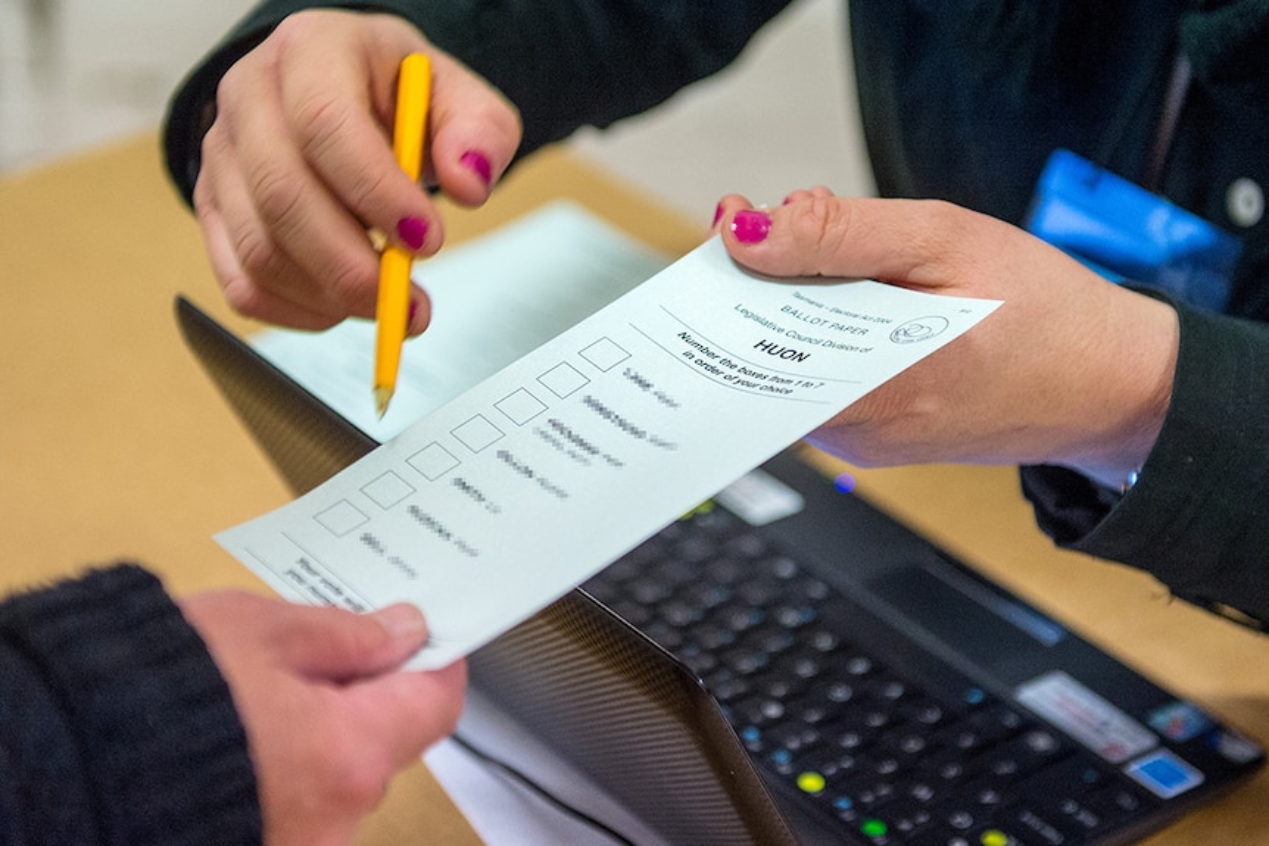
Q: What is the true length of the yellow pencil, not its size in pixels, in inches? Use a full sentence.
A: Along its longest axis, the yellow pencil measures 4.1 inches.
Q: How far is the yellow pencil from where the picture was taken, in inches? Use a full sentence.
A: The estimated depth of the yellow pencil from the camera is 23.6 inches.
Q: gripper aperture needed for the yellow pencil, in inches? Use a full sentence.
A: To grasp the yellow pencil, the gripper must open about 0.3 inches.
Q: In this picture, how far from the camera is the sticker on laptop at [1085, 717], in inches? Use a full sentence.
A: The camera sees the sticker on laptop at [1085, 717] at a depth of 25.3 inches.
